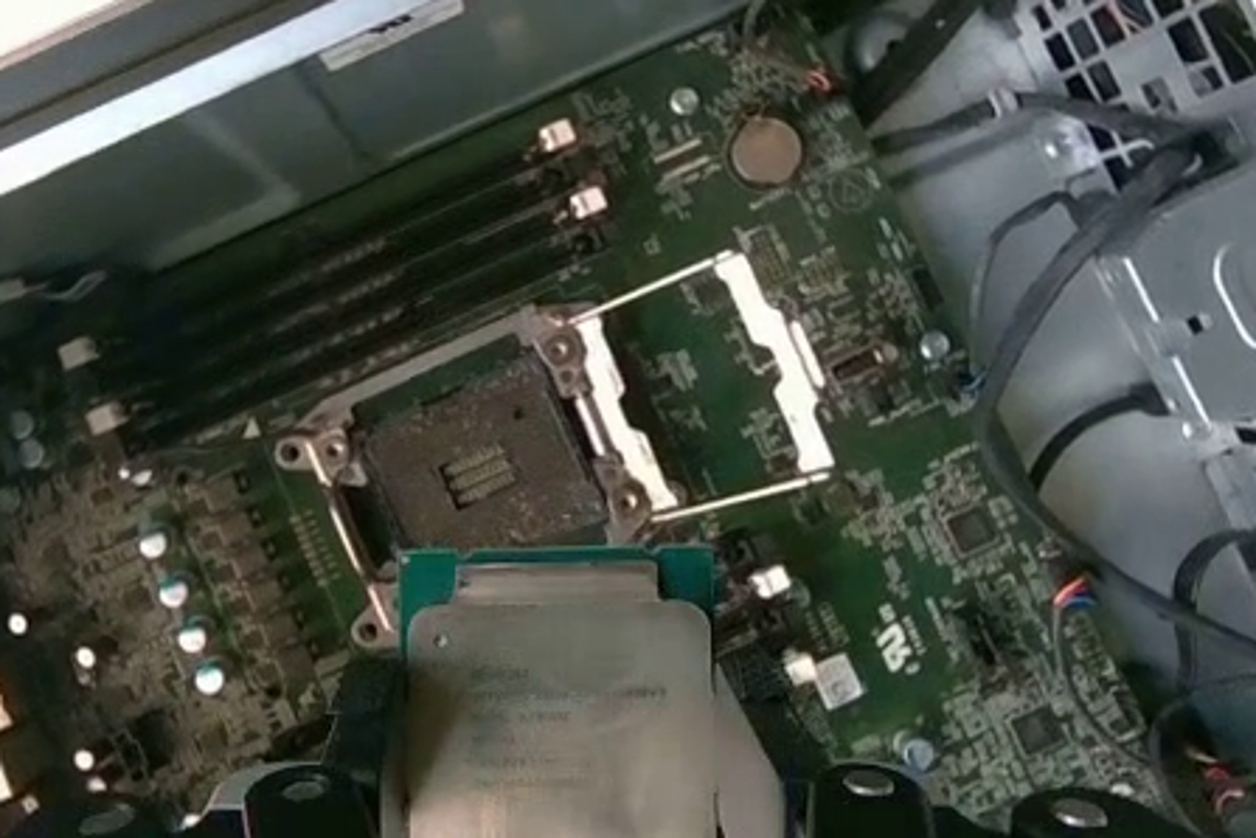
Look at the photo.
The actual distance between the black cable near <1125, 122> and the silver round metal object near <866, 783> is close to twenty-five centimetres.
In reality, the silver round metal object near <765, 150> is two centimetres wide.
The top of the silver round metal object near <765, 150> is two centimetres above the work surface.
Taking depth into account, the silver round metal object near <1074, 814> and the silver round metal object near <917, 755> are twenty-three centimetres apart.
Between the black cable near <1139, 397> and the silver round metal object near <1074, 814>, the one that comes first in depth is the silver round metal object.
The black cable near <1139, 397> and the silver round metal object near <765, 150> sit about thirteen centimetres from each other.
